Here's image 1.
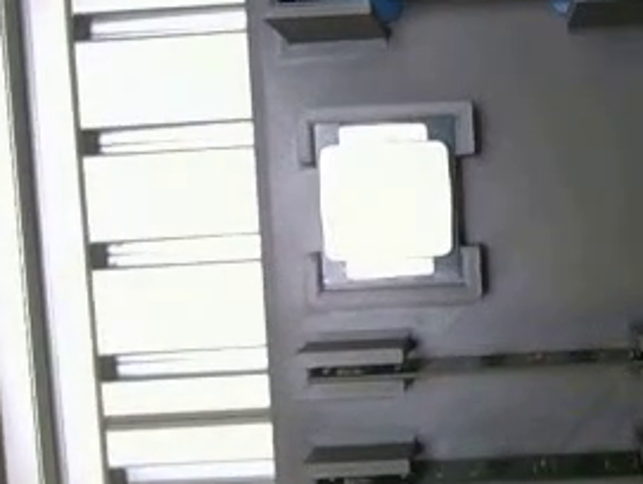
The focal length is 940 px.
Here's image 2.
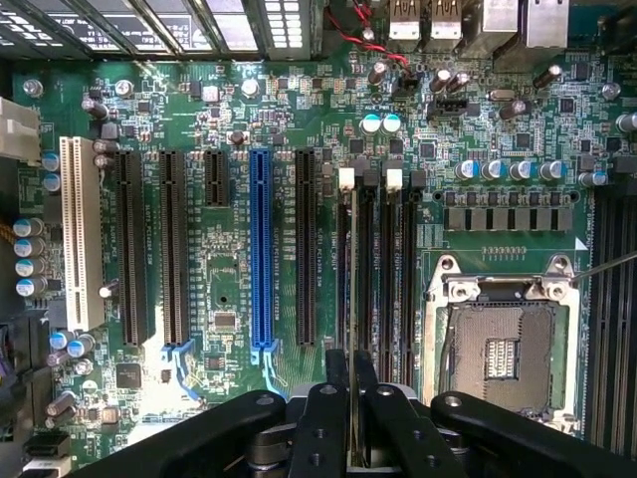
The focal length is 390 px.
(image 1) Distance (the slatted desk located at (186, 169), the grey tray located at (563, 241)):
13.3cm
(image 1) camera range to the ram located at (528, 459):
31.0cm
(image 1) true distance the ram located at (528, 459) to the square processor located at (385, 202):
10.0cm
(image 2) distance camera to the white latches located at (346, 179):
16.6cm
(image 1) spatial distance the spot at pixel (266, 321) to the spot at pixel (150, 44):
10.5cm
